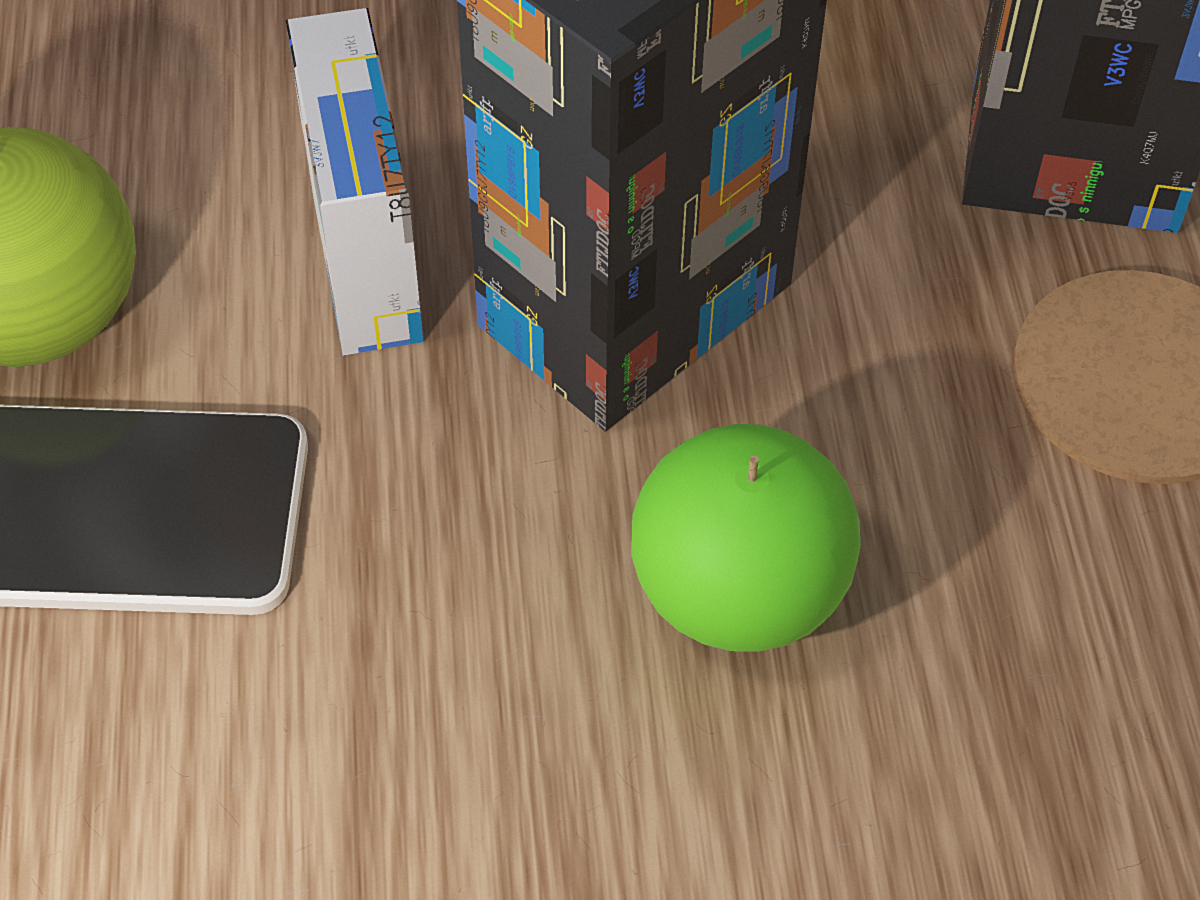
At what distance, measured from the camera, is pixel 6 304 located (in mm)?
690

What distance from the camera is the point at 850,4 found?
0.845 meters

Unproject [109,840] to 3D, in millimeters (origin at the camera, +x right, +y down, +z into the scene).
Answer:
(-146, 116, 641)

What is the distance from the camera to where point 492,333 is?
0.747m

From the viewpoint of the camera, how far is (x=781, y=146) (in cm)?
69.0

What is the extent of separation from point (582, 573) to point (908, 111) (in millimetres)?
239

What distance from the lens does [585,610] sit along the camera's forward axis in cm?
68.7

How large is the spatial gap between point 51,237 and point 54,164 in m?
0.027

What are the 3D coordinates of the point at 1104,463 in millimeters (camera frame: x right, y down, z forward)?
(168, 4, 716)

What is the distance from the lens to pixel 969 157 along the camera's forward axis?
780 millimetres

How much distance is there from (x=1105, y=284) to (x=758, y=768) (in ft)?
0.749

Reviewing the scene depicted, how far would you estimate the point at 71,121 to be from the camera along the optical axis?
0.807 metres

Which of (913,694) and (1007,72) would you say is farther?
(1007,72)

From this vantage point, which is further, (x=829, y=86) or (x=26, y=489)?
(x=829, y=86)

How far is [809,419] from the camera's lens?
731 mm

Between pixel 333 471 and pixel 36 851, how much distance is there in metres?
0.158

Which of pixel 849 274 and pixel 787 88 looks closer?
pixel 787 88
